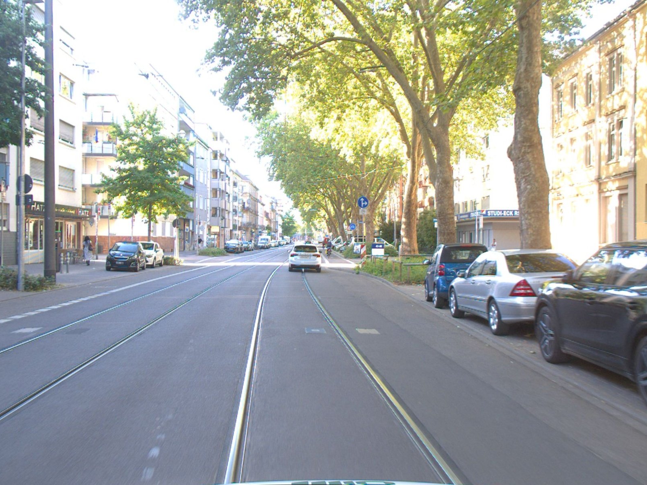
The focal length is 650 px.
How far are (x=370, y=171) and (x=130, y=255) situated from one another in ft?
134

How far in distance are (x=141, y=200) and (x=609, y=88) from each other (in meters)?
29.5

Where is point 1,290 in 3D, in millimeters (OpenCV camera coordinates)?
(-9930, 1411, 19910)

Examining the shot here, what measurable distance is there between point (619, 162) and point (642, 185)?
2.98 metres

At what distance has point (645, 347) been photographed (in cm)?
651

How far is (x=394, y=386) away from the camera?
7.00m

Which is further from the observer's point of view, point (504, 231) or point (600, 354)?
point (504, 231)

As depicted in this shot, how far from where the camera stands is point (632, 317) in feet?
21.9

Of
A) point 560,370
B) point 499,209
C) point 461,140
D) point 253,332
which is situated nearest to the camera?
point 560,370

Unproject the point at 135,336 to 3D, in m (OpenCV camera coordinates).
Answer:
(-3.08, 1.47, 10.64)

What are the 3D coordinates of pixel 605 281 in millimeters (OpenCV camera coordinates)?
(3172, 418, 7414)

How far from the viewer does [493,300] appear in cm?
1193

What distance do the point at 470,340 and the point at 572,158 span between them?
3459 centimetres

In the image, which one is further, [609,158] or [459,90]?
[609,158]

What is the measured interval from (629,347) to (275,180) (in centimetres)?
6957

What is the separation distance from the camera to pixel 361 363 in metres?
8.47

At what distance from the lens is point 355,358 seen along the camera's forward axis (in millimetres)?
8776

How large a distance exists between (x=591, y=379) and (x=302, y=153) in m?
56.5

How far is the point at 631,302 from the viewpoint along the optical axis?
22.2 feet

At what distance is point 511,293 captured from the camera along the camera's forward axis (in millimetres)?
10954

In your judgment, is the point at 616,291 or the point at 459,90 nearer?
the point at 616,291

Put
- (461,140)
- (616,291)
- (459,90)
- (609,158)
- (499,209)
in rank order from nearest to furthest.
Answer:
1. (616,291)
2. (459,90)
3. (609,158)
4. (461,140)
5. (499,209)

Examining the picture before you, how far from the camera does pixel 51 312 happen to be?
14.5 metres
